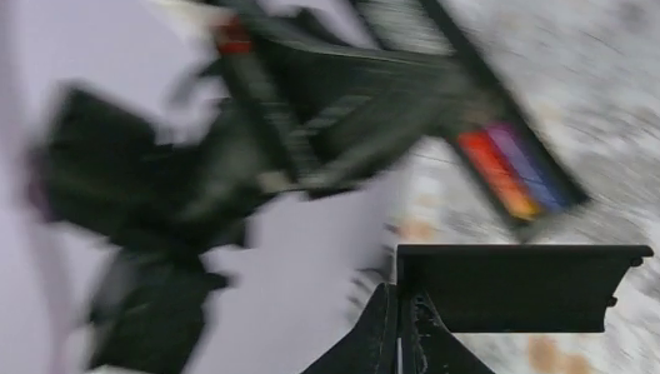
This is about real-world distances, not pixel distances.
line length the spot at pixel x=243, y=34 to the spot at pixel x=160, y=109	0.411 m
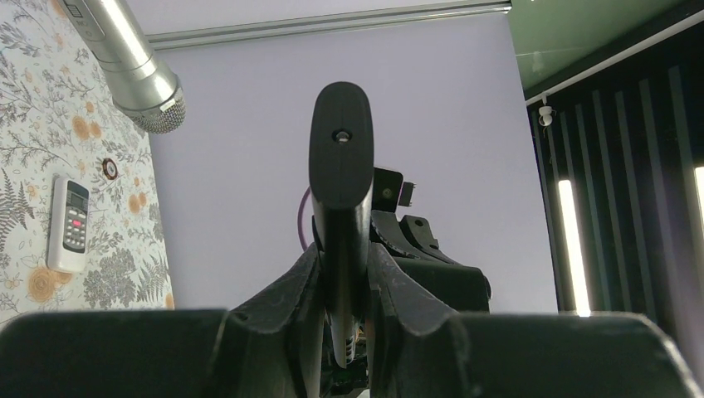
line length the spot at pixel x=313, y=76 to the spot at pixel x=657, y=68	1.871 m
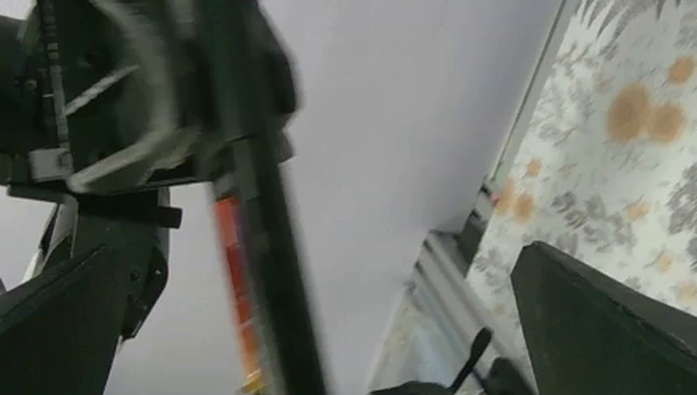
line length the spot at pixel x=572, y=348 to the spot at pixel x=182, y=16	0.101 m
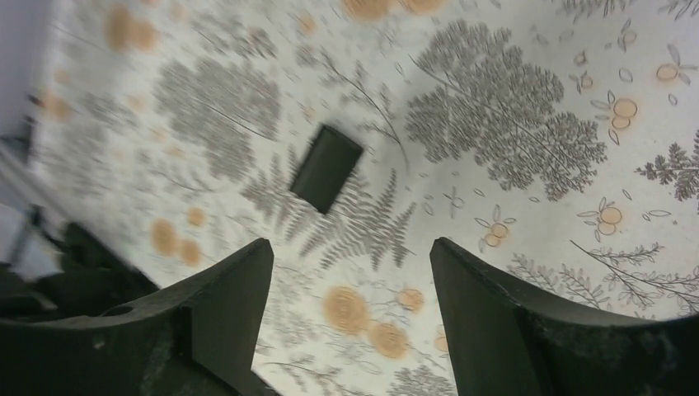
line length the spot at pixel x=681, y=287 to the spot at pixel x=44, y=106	0.640 m
